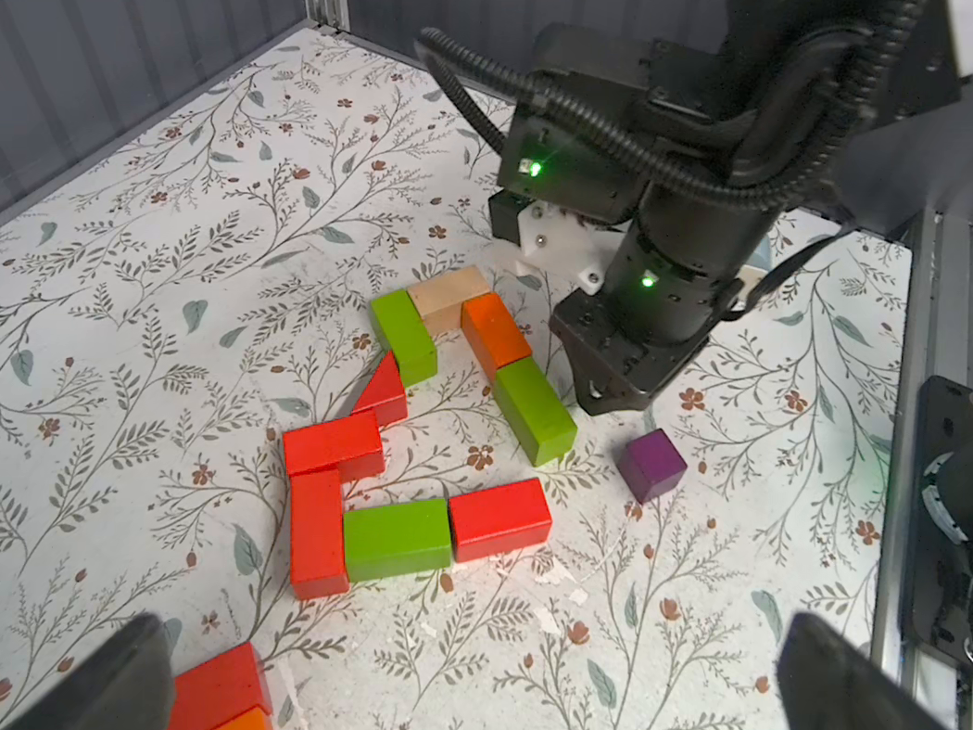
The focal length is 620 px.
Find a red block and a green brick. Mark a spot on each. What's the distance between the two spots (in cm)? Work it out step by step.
Red block: at (499, 517), depth ≈ 36.7 cm
Green brick: at (394, 540), depth ≈ 35.5 cm
Offset in the image plane ≈ 6.1 cm
Depth offset = 36.7 - 35.5 = 1.2 cm
Distance = √(offset in the image plane² + depth offset²) = √(6.1² + 1.2²) = 6.2 cm
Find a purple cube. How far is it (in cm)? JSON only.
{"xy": [653, 467], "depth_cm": 39.2}
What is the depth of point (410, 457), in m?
0.421
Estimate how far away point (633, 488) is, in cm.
40.6
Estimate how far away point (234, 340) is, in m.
0.474
